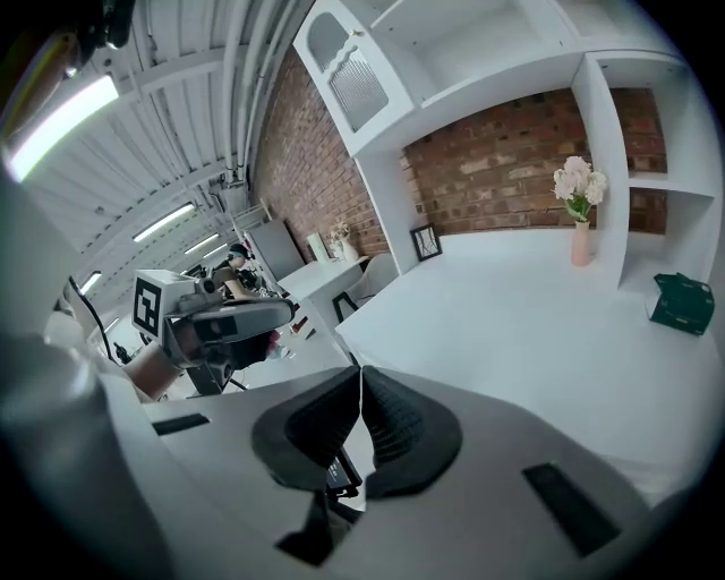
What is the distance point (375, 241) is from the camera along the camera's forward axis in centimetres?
120.4

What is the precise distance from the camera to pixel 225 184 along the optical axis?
7.689 ft

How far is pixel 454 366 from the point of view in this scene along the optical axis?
28.5cm

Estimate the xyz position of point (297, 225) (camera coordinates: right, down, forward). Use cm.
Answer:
(-86.6, -76.9, 209.3)

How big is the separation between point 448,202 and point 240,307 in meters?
0.835

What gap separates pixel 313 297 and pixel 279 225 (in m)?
1.688

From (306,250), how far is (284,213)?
2.039 ft

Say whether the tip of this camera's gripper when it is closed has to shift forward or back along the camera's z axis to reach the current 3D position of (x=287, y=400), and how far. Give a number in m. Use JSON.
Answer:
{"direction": "back", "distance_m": 0.048}

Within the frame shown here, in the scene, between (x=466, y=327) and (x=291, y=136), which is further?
(x=291, y=136)

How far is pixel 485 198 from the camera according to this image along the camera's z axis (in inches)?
22.02

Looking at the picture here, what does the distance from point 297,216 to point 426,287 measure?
6.280 ft

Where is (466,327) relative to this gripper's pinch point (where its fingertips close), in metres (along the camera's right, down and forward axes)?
(0.240, 0.045, 0.244)

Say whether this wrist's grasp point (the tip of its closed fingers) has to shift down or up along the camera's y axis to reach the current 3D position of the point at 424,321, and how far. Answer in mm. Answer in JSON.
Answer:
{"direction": "down", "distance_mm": 43}

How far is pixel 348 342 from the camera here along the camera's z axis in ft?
1.811

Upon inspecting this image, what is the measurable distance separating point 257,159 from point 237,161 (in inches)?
11.66

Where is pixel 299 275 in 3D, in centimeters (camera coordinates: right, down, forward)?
(-67.9, -9.5, 175.2)

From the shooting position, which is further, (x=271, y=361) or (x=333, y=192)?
(x=271, y=361)

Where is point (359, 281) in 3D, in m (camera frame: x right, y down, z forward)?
(-0.028, -0.023, 1.188)

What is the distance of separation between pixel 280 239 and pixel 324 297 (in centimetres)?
160.5

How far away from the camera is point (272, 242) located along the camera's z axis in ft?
7.174

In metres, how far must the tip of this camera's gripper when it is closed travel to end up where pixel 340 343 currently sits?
1.177

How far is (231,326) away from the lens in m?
0.145

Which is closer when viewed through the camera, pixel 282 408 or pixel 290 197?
pixel 282 408

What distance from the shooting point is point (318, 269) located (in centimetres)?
165.4

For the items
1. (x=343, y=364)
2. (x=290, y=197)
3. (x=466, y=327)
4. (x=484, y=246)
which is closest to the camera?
(x=466, y=327)

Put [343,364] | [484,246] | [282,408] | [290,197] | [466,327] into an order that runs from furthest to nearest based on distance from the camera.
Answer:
[290,197] → [343,364] → [484,246] → [466,327] → [282,408]

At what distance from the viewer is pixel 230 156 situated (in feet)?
5.061
